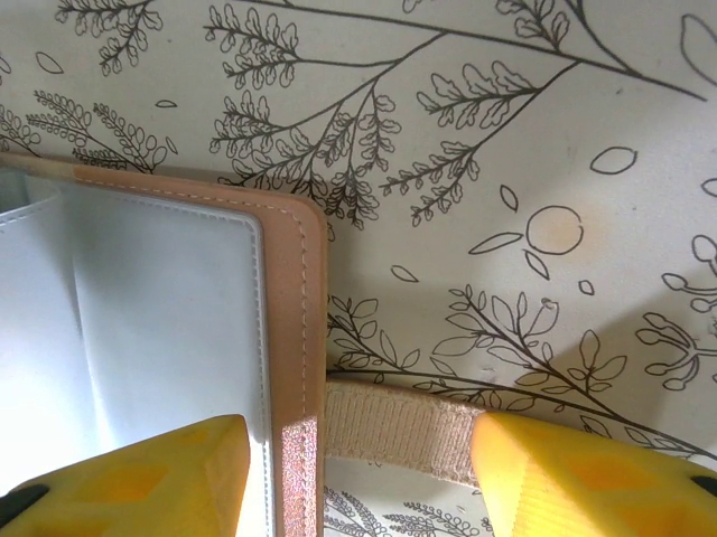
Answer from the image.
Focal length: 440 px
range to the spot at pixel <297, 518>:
112 millimetres
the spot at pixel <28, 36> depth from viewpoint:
91 millimetres
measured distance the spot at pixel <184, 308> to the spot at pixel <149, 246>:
16 millimetres
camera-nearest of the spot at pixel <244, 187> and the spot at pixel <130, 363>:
the spot at pixel <244, 187>
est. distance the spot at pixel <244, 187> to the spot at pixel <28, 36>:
58 millimetres
